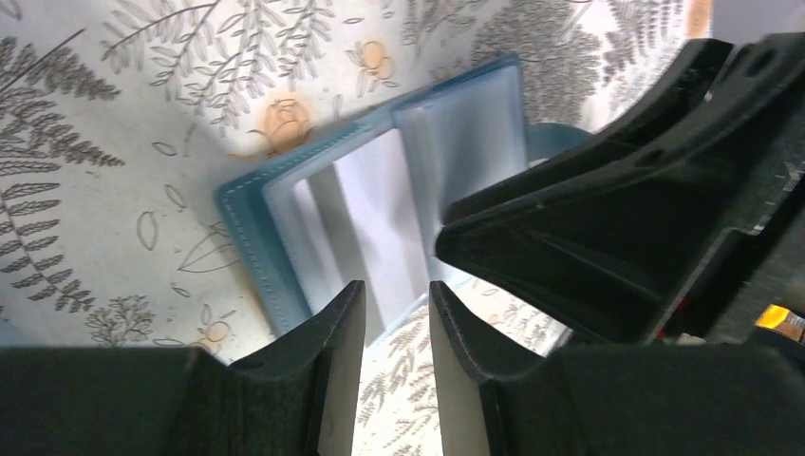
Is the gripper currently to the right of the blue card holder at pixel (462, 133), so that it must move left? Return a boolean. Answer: false
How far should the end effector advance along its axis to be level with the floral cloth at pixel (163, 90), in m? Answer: 0.026 metres
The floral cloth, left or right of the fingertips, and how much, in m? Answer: left 0.068 metres
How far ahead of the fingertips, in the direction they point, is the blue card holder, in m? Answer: 0.074 metres
